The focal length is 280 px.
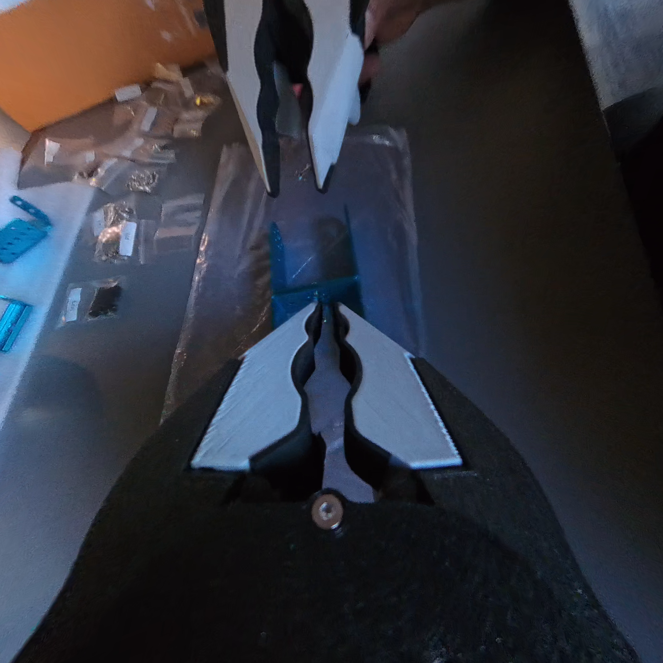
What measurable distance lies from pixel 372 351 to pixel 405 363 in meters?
0.01

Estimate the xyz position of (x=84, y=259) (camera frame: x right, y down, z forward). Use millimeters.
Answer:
(-225, -66, 254)

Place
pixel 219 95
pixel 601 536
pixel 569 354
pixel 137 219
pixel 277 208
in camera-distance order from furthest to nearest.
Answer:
1. pixel 219 95
2. pixel 137 219
3. pixel 277 208
4. pixel 569 354
5. pixel 601 536

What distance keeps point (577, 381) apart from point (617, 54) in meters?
1.92

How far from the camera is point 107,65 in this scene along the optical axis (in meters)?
0.31

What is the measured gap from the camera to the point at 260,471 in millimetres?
64

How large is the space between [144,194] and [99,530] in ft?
1.00

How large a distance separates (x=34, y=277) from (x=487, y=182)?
393mm

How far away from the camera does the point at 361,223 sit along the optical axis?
0.21 metres

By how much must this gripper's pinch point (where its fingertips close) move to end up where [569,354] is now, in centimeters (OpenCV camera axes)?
(13.3, 2.7, 0.3)

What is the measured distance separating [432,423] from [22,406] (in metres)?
0.30

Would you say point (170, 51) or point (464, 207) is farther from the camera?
point (170, 51)

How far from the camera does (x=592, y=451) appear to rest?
13.9 centimetres

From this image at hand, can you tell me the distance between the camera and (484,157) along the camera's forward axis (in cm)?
20.9

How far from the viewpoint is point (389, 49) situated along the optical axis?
0.891 ft

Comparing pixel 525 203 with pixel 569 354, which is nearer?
pixel 569 354

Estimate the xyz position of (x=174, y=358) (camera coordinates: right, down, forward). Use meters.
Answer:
(-0.114, 0.020, 0.202)

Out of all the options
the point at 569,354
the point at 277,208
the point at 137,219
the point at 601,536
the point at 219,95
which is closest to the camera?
the point at 601,536

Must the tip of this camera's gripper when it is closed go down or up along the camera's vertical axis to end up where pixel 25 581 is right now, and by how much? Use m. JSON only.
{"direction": "down", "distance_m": 0.167}

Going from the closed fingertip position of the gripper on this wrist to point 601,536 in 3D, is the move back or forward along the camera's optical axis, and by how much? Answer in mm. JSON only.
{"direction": "back", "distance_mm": 24}

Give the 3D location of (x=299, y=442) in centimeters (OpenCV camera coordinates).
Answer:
(-0.8, 2.8, 7.0)

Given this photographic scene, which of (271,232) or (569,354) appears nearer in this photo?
(569,354)

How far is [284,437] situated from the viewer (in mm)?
69

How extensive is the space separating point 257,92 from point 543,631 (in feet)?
0.69

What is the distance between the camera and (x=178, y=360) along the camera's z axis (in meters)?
0.20

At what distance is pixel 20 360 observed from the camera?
0.740ft

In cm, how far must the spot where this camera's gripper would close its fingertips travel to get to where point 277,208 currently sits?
12.6
